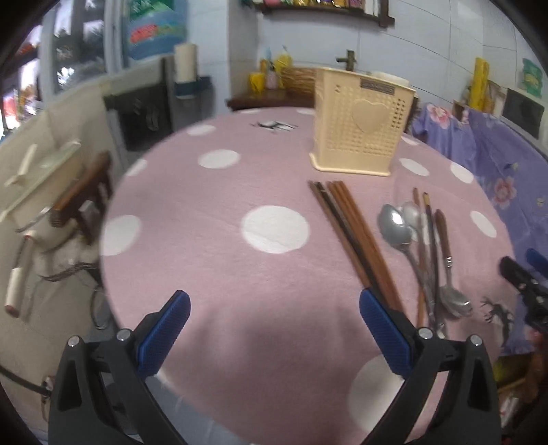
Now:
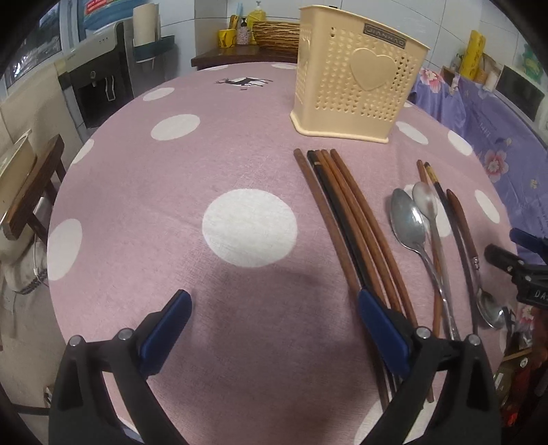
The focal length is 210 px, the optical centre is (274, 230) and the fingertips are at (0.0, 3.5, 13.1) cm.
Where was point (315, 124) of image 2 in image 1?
[329, 162]
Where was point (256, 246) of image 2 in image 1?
[279, 240]
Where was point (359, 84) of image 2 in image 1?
[360, 129]
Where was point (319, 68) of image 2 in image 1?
[328, 118]
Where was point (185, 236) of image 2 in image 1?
[228, 231]
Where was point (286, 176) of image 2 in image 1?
[303, 199]
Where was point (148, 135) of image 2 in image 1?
[197, 162]
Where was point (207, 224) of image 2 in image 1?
[244, 225]
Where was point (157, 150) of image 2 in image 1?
[205, 174]
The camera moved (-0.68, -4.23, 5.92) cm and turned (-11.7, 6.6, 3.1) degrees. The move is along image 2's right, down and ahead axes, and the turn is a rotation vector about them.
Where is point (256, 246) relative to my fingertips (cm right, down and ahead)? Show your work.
Same point in image 1: (279, 240)
Lens distortion: small
With the camera's turn undone = (279, 240) rotated by (11.7, -6.6, -3.1) degrees = (254, 197)
Parallax in y = 197 - 246 = -49 px
Pixels from centre = 197 - 230 = -33 px
Depth = (focal length * move down - pixels from centre * move ahead) / parallax = (210 * (-4.23) - (-33) * 5.92) / (-49) = (-888.3 - (-195.36)) / (-49) = -692.94 / (-49) = 14.1 cm
Right of the camera = (x - centre x) * depth / focal length = (256 - 274) * 14.1 / 210 = -1.2 cm
Down from the camera = (y - centre y) * depth / focal length = (246 - 230) * 14.1 / 210 = 1.1 cm
Offset = (right, down, depth) - fingertips = (-1.2, 1.1, 14.1) - (0.0, 3.5, 13.1) = (-1.2, -2.4, 1.0) cm
Is that point where the fingertips would close? no
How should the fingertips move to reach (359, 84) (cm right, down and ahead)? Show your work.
Same point in image 1: (360, 129)
Lens distortion: too large to triangulate
Depth by eye ≈ 17.3 cm
Right of the camera ≈ 9.1 cm
Down from the camera ≈ -15.8 cm
Offset = (right, down, depth) - fingertips = (9.1, -15.8, 17.3) - (0.0, 3.5, 13.1) = (9.1, -19.3, 4.2) cm
Is that point where the fingertips would close? no
